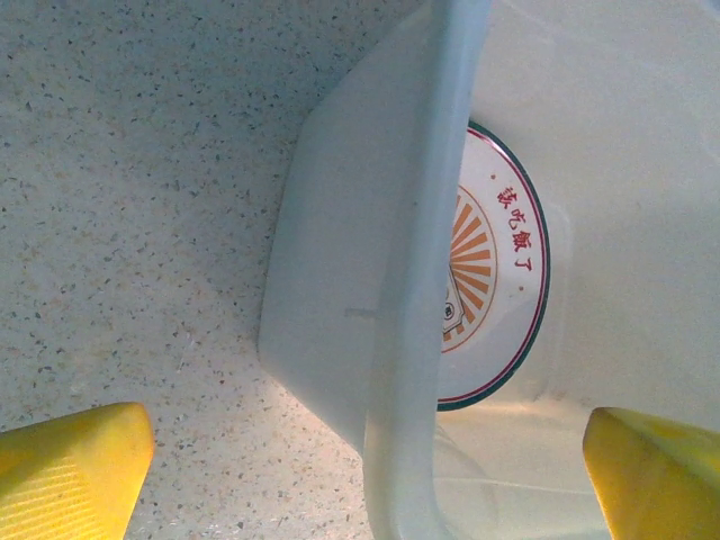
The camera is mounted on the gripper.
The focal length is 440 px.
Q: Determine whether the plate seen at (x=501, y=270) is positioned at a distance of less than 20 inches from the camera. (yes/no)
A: yes
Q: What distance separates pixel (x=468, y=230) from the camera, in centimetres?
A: 29.9 centimetres
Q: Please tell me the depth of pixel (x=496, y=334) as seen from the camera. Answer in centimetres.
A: 30.3 centimetres
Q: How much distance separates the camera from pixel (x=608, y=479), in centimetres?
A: 8.5 centimetres
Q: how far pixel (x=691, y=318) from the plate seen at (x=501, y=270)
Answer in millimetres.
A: 152 millimetres
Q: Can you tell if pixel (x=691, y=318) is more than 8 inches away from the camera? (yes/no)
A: yes
